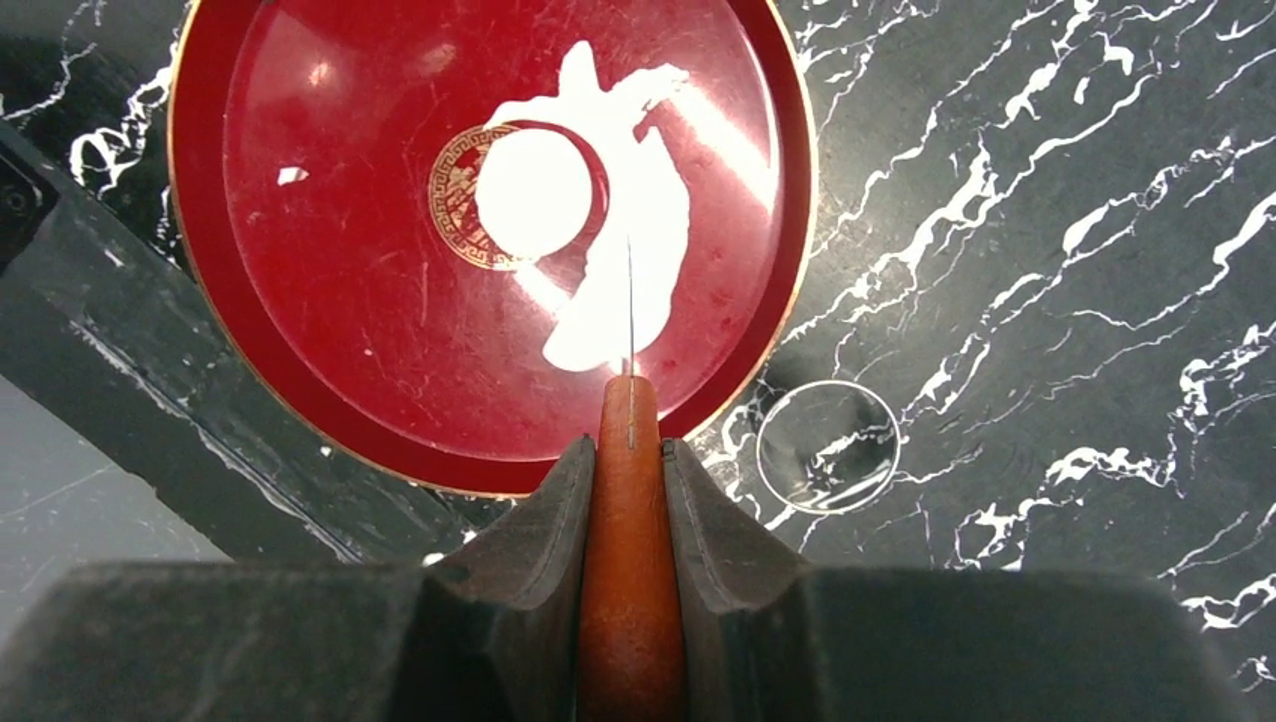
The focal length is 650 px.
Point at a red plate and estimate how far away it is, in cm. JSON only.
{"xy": [444, 157], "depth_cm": 31.8}
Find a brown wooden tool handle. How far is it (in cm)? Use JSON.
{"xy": [631, 662], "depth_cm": 8.6}
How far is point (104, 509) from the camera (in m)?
0.384
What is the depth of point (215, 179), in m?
0.322
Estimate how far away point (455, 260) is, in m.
0.331
